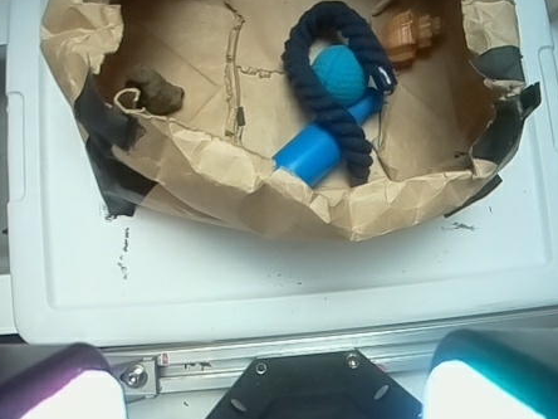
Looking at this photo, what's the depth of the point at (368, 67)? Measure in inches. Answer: 10.9 inches
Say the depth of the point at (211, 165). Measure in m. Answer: 0.197 meters
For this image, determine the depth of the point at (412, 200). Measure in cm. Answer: 20.7 centimeters
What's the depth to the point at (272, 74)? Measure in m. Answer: 0.305 meters
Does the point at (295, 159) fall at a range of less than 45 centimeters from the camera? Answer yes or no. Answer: yes
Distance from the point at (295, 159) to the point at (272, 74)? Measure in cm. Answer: 7.5 centimeters
